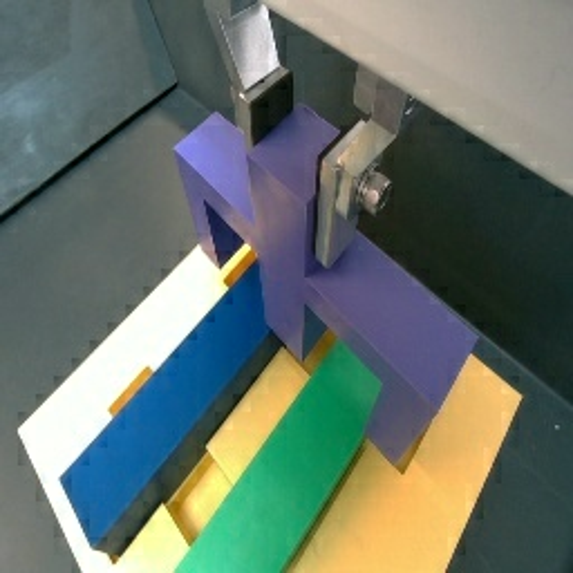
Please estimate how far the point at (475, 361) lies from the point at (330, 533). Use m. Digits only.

0.125

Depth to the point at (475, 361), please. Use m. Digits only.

0.227

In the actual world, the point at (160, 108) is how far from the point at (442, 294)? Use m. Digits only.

0.382

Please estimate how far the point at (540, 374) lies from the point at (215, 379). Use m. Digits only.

0.251

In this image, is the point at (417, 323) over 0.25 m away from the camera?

No.

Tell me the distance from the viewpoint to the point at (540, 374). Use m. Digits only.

0.271

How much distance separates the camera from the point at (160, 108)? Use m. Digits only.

0.457

